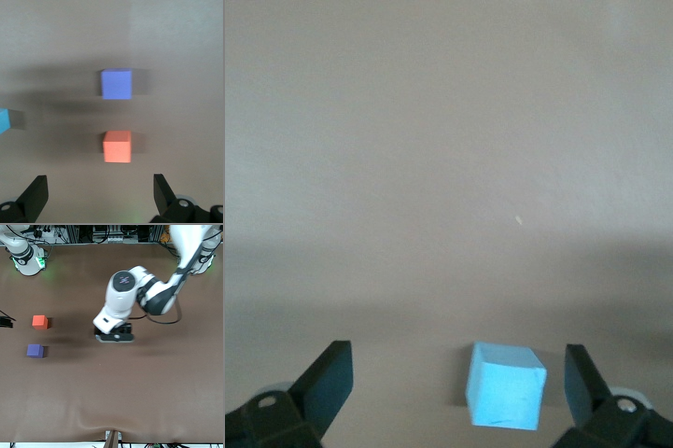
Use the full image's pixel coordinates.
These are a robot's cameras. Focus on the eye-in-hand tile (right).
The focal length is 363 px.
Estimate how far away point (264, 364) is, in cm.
35.6
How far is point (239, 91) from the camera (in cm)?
34.7
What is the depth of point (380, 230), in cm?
36.5
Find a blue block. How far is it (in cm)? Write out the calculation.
Location: (506, 384)
Edge pixels: (501, 428), (510, 345)
Size in the image = √((510 - 501)² + (428 - 345)²) = 83 px
Real size ≈ 7.8 cm
Distance = focal length · real size / size in the image = 363 · 7.8 / 83 = 34.1 cm
